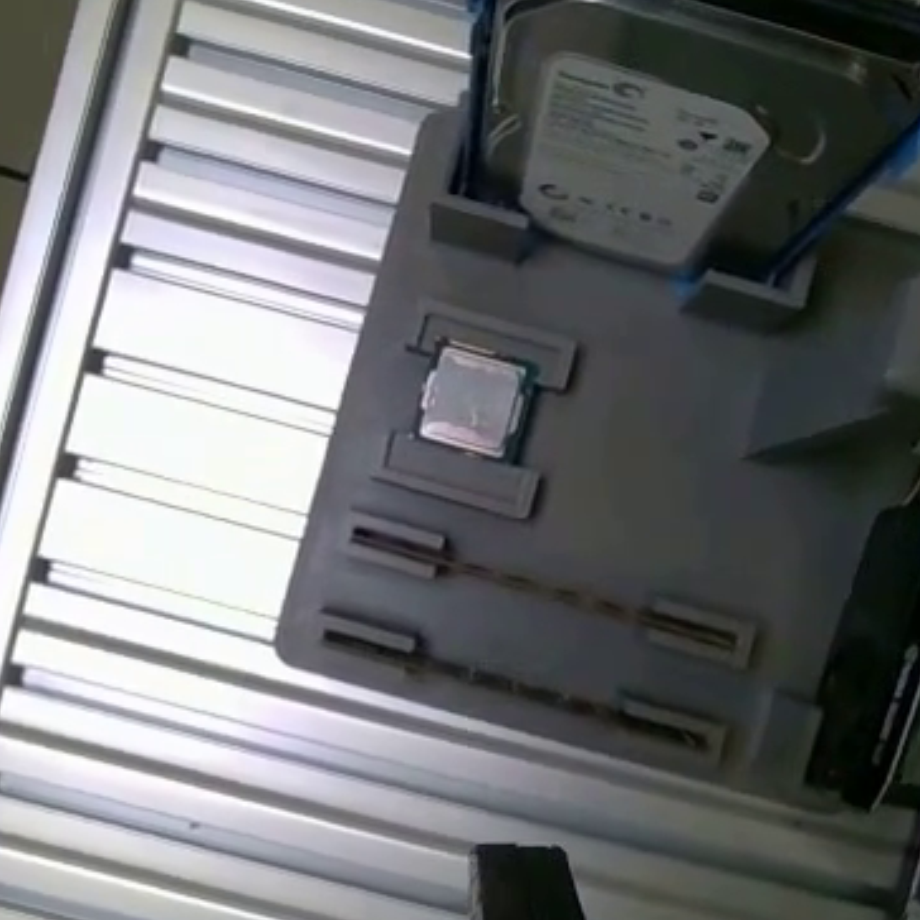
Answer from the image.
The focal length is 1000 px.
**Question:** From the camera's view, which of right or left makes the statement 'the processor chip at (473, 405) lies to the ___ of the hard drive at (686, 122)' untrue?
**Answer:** Right.

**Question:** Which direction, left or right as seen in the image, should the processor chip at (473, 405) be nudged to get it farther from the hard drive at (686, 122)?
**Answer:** Left.

